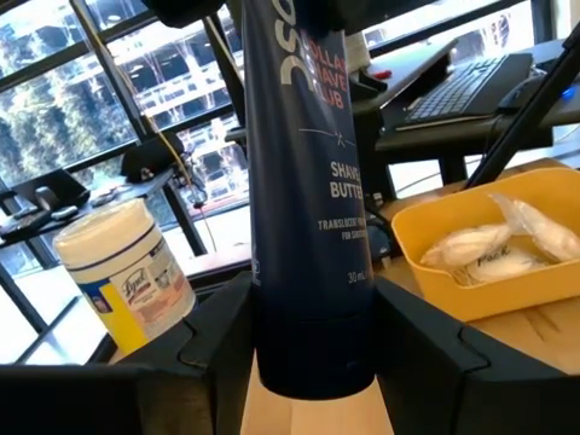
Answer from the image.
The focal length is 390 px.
sensor-to-spot at pixel (462, 212) distance: 470 mm.
the spot at pixel (405, 406) depth (from camera): 79 mm.
which farther the spot at pixel (174, 221) or the tube at (307, 181): The spot at pixel (174, 221).
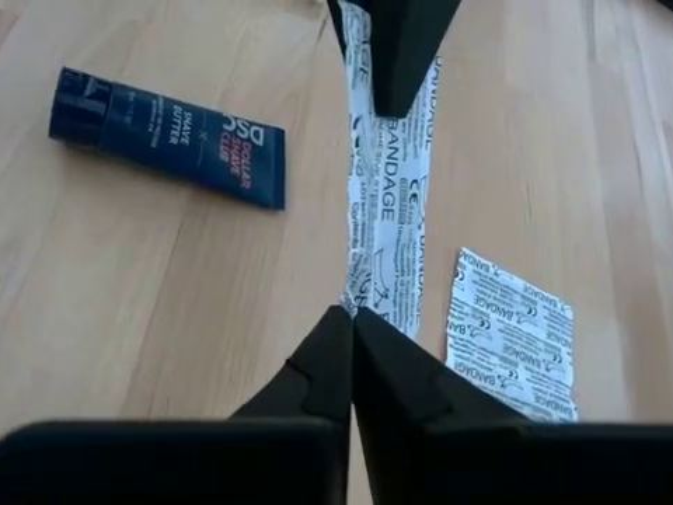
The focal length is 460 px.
sensor-to-white printed bandage packet strip at (386, 183) distance: 124 mm.
the spot at pixel (292, 46) depth (from camera): 260 mm.
which farther the spot at pixel (97, 153) or the square blister packet at (509, 337): The square blister packet at (509, 337).
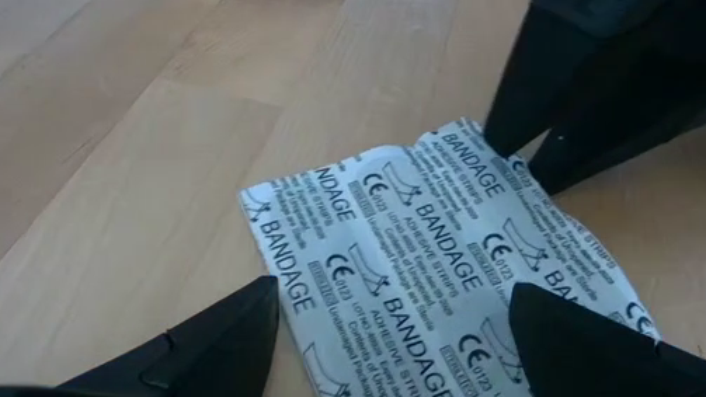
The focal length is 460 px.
sensor-to-bandage packet at (438, 286) distance: 94 mm.
the spot at pixel (221, 204) depth (from camera): 100 mm.
which farther the spot at pixel (257, 157) or the spot at pixel (298, 41): The spot at pixel (298, 41).
